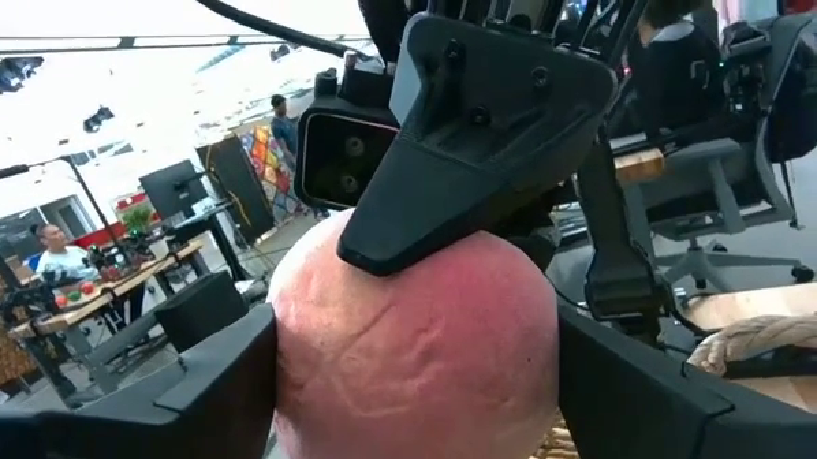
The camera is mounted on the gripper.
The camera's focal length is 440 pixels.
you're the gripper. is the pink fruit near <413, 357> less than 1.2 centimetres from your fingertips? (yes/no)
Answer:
no
